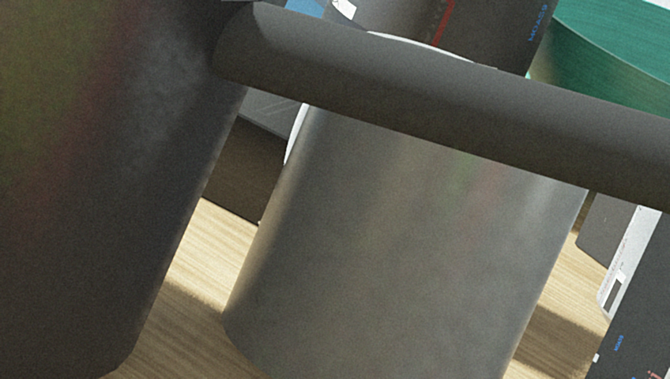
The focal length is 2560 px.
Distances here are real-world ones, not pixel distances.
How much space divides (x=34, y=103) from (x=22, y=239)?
0.038 metres

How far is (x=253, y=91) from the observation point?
89.8cm

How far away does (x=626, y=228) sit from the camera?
3.235 feet

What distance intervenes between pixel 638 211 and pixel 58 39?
0.358 metres

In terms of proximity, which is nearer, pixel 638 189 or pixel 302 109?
pixel 638 189

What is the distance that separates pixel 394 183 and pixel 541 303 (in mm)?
209

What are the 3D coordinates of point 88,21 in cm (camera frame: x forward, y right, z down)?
(61.5, -5.9, -4.0)

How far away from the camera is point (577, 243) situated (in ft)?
3.294

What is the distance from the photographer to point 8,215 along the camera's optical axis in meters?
0.630

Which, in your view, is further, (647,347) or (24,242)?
(647,347)

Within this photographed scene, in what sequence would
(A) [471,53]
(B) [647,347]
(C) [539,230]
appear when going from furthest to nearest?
(A) [471,53]
(B) [647,347]
(C) [539,230]

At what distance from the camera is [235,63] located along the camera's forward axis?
0.648 m

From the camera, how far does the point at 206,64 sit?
650 mm

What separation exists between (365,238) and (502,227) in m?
0.039

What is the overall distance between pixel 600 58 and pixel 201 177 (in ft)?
1.295

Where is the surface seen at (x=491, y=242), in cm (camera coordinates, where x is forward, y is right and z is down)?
(72.6, 4.5, 1.5)

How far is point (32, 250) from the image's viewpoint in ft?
2.098

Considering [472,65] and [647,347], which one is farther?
[647,347]

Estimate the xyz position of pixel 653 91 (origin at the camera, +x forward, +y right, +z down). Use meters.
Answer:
(1.040, 0.129, -0.040)

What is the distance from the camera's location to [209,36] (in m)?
0.644

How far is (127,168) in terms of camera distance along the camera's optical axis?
647mm

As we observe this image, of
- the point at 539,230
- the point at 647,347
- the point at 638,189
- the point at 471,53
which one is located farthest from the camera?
the point at 471,53

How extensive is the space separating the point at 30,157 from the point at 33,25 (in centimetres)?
3.5
